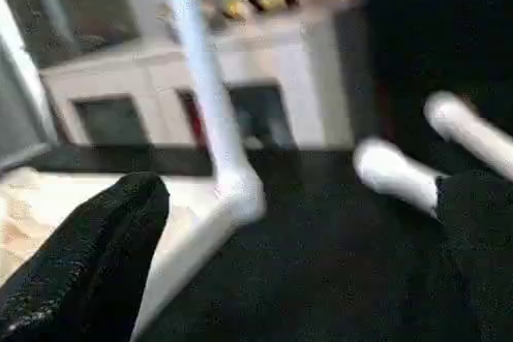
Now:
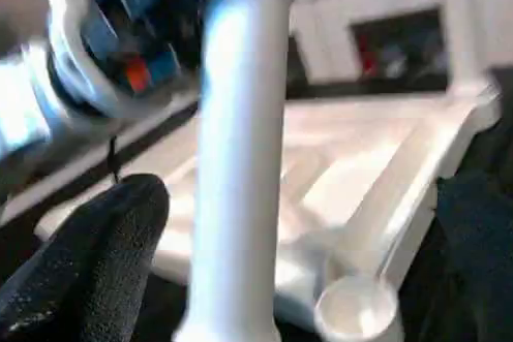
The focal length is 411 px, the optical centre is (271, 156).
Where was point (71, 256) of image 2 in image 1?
on the gripper
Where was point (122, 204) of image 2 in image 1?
on the gripper
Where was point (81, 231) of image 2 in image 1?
on the gripper
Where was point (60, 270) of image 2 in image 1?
on the gripper
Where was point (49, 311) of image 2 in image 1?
on the gripper
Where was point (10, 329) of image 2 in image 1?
on the gripper
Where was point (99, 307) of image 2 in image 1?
on the gripper
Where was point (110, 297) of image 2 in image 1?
on the gripper
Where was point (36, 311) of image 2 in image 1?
on the gripper
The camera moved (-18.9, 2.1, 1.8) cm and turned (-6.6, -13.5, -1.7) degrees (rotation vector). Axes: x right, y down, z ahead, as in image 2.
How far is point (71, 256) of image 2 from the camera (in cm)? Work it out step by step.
Match in image 1: it moves with the camera, so can't triangulate
Estimated depth ≈ 6.7 cm
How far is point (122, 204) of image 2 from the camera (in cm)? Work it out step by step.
Match in image 1: it moves with the camera, so can't triangulate
Estimated depth ≈ 8.0 cm
